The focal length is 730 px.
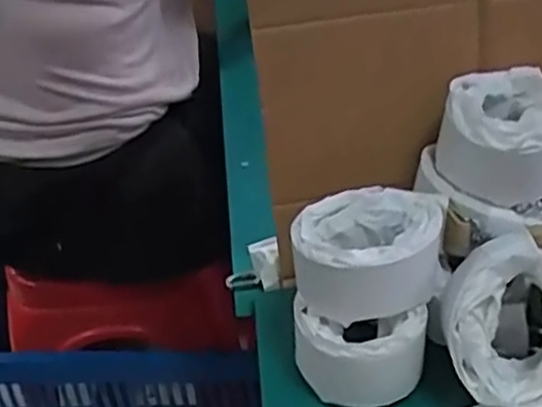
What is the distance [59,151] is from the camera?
868 mm

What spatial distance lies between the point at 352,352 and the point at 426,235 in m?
0.084

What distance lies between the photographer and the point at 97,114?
33.49 inches

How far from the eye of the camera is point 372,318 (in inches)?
18.18

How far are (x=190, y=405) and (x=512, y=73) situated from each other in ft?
2.273

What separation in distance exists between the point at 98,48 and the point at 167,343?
1.379 feet

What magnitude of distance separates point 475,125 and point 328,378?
187 mm

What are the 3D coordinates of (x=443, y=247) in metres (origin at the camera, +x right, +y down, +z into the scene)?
(0.119, 0.030, 0.503)

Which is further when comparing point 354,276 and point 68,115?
point 68,115

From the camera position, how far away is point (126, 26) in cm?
83.7

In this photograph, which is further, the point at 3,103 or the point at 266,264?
the point at 3,103

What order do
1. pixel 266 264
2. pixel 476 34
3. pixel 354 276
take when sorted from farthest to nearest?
pixel 266 264 → pixel 476 34 → pixel 354 276

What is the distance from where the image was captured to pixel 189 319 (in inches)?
40.25

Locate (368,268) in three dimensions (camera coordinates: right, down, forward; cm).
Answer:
(5.8, 3.9, 44.1)

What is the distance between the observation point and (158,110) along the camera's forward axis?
0.880m

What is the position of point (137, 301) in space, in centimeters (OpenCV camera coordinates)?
(-18.6, 13.6, 102.6)

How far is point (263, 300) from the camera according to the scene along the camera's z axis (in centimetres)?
57.8

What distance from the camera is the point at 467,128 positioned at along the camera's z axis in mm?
472

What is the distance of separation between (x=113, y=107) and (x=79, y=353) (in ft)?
1.156

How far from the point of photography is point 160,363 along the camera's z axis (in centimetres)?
100.3

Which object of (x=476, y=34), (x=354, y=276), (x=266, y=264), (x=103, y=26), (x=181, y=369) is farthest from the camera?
(x=181, y=369)

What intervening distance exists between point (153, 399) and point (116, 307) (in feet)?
0.452

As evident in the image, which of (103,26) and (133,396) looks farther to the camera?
(133,396)
